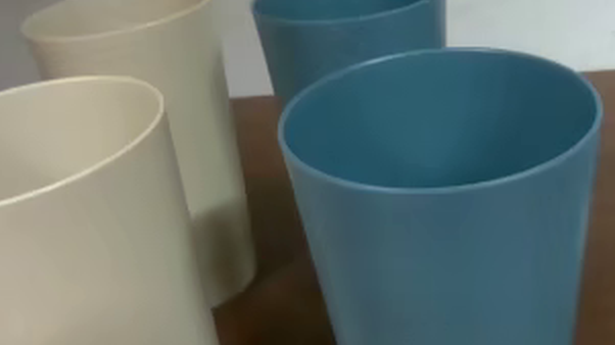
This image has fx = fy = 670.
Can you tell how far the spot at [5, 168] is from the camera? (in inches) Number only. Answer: 10.1
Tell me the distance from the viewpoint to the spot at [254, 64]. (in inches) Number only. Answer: 25.4
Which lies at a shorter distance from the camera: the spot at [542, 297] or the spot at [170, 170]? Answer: spot at [542, 297]
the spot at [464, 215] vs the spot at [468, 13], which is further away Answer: spot at [468, 13]
